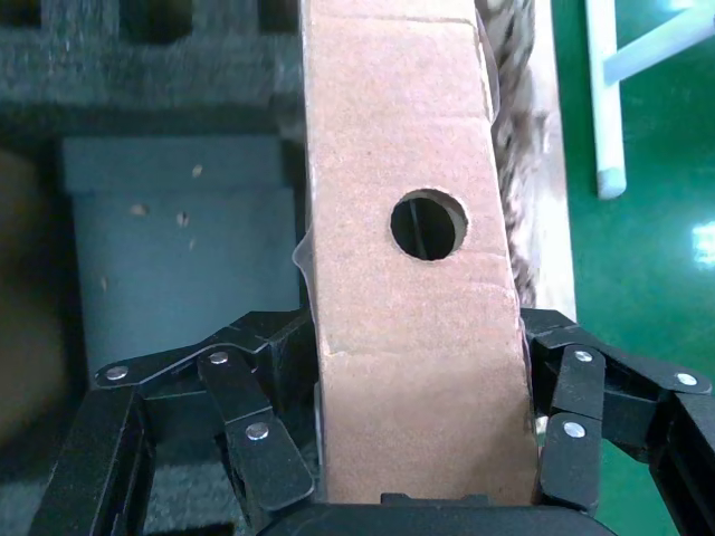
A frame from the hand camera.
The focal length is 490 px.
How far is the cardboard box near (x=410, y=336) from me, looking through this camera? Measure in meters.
0.120 m
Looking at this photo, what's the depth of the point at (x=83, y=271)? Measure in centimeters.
38.5 cm
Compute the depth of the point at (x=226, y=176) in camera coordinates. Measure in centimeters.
37.2 cm
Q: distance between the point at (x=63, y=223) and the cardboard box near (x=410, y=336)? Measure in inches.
13.9 in
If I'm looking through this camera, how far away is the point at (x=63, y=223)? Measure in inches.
14.9 in
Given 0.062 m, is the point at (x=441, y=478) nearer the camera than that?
nope
